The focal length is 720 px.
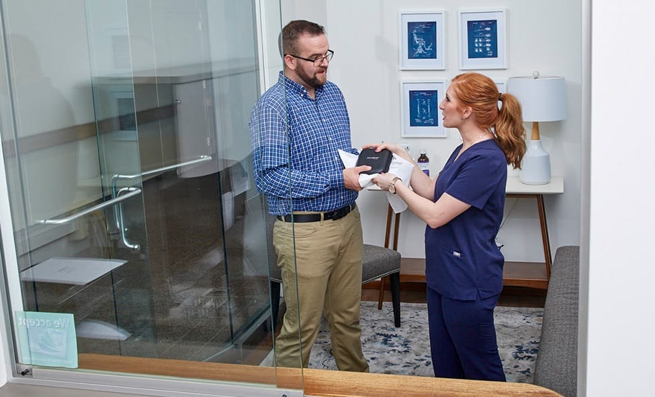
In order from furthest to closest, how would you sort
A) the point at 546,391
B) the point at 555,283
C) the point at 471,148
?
1. the point at 555,283
2. the point at 471,148
3. the point at 546,391

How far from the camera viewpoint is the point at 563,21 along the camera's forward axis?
4.28 metres

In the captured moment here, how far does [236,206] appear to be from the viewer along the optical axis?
61.0 inches

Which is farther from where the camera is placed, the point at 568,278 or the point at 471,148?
the point at 568,278

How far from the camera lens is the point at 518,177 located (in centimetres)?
439

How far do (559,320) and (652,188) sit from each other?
1.73 metres

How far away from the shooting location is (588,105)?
3.99 feet

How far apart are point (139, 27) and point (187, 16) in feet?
0.38

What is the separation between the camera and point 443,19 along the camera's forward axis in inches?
175

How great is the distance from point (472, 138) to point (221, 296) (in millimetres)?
1254

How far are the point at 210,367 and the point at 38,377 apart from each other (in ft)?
1.39

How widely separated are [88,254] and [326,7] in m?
3.31

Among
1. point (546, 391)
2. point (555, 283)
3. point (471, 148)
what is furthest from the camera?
point (555, 283)

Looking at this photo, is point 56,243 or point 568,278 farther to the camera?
point 568,278

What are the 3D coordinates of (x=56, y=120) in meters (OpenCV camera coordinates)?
(-0.61, -0.17, 1.62)

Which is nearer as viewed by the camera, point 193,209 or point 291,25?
point 193,209

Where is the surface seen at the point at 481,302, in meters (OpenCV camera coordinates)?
(0.52, 0.35, 2.45)

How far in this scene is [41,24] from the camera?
61.6 inches

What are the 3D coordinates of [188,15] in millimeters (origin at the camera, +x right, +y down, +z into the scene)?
(-291, -384, 1510)

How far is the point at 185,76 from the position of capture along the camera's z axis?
61.6 inches

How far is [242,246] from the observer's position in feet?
5.12

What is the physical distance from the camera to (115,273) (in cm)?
163

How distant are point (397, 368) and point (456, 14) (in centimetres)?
221
